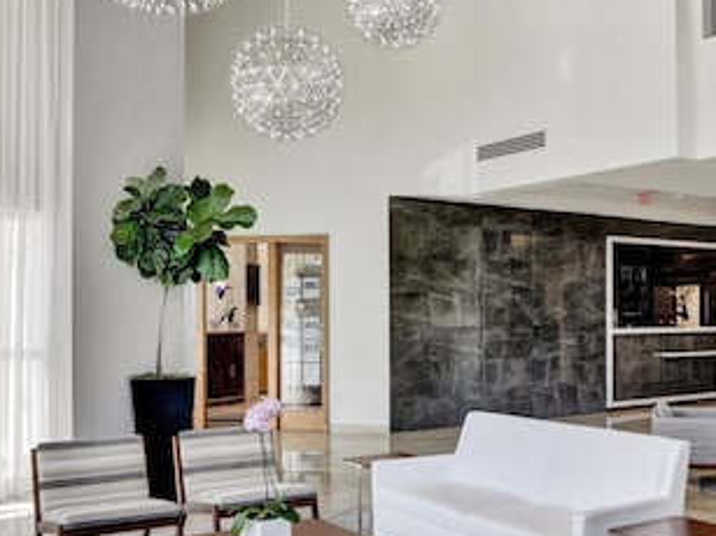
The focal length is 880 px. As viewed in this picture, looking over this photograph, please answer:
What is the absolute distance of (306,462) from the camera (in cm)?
896

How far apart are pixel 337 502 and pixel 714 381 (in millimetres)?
9051

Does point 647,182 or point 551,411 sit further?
point 551,411

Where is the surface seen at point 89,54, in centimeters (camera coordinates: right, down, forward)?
(-221, -176, 779)

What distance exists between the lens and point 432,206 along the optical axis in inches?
444

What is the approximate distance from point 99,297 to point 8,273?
733 mm

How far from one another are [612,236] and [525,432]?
8106 mm

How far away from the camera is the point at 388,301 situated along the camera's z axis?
11.0m

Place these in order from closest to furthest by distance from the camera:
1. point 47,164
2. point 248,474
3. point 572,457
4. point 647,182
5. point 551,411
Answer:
point 572,457 < point 248,474 < point 47,164 < point 647,182 < point 551,411

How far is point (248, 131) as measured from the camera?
11.4 m

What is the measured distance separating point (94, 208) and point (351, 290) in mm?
4047

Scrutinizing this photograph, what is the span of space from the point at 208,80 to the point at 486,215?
389cm

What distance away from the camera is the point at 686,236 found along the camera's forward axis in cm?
1366

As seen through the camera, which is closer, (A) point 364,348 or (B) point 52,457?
(B) point 52,457

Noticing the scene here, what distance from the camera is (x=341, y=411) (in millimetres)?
11074

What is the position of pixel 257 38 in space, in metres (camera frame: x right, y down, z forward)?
(-0.65, -1.53, 6.14)

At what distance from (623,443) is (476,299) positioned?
6.96m

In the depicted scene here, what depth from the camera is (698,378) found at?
13.6 m

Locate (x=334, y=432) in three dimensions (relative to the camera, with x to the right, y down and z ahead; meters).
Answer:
(-0.27, 2.06, 10.97)

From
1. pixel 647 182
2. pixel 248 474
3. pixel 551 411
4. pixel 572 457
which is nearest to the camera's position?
pixel 572 457

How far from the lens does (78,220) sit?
305 inches

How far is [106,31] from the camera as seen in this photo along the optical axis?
310 inches

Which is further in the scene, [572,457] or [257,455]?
[257,455]
